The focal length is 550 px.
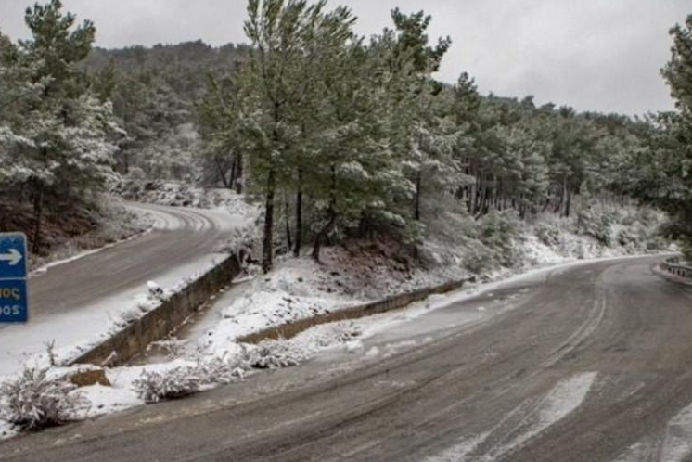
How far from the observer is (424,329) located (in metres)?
11.7

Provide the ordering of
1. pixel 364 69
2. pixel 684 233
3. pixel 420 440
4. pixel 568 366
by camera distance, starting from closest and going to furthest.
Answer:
pixel 420 440 → pixel 568 366 → pixel 364 69 → pixel 684 233

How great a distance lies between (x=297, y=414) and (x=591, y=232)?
6932 cm

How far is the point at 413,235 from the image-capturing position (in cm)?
2575

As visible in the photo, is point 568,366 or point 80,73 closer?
point 568,366

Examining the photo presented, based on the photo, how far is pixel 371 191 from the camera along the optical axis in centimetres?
2185

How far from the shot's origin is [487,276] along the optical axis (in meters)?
30.0

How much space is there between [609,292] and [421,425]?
15762mm

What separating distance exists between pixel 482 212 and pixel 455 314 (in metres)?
43.5

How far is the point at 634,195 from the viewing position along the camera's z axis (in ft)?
77.1

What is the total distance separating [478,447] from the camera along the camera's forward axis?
4789mm

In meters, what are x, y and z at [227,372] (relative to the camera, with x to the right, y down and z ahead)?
(-1.70, 2.03, 7.80)

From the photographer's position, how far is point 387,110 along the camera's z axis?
22091mm

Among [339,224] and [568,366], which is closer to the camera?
[568,366]

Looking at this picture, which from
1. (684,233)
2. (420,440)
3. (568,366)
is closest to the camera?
(420,440)

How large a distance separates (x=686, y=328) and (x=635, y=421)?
6.85m

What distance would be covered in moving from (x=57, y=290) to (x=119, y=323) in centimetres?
689

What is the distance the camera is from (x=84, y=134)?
27023 millimetres

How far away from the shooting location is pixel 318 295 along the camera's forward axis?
19.5 meters

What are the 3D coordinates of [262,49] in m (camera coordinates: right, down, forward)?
(-3.10, -6.69, 20.39)

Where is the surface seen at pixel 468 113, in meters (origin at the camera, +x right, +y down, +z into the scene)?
(9.65, -9.26, 44.27)

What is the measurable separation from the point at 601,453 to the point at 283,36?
1843cm

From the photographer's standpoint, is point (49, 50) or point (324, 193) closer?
point (324, 193)
